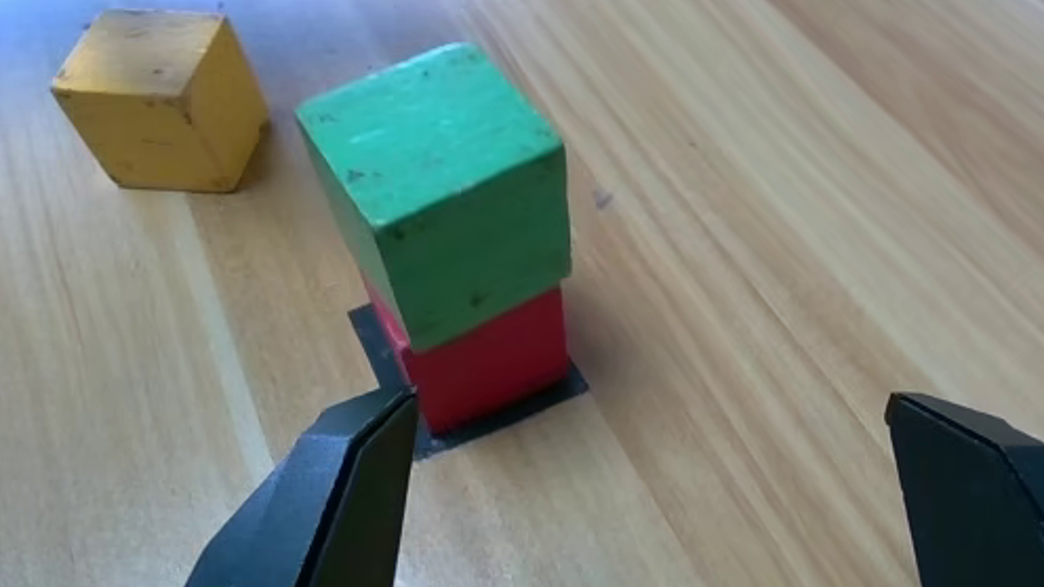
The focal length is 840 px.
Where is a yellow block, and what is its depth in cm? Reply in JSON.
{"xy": [158, 89], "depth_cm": 23.1}
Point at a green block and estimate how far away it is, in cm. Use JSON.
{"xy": [443, 169], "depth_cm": 15.2}
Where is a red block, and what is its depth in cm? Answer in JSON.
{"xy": [514, 356], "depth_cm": 20.1}
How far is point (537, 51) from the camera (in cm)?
29.8
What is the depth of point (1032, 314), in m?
0.230
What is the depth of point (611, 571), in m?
0.193
